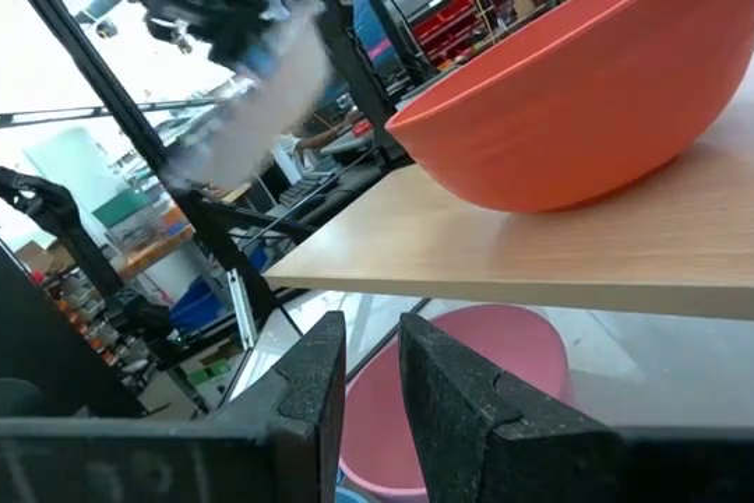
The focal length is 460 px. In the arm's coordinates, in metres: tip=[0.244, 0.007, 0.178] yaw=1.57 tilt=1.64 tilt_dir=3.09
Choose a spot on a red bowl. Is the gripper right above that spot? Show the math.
Red bowl: pixel (578, 105)
Going straight down, the gripper lands at: (466, 473)
Error right in the image ≈ 0.095 m
Error up in the image ≈ 0.067 m
Image right, in the arm's axes = (cos(yaw), sin(yaw)) = (cos(1.57), sin(1.57)) = (0.001, 1.000)
Image up, in the arm's axes = (-sin(yaw), cos(yaw)) = (-1.000, 0.001)
Move = error right × image right + error up × image up = 0.095 × (0.001, 1.000) + 0.067 × (-1.000, 0.001) = (-0.067, 0.095) m
Target = tip + move = (0.244, 0.007) + (-0.067, 0.095) = (0.177, 0.102) m
Distance to move = √((-0.067)² + 0.095²) = 0.116 m
Lined up (within 0.02 m)? 0.116 ≥ 0.02, so no
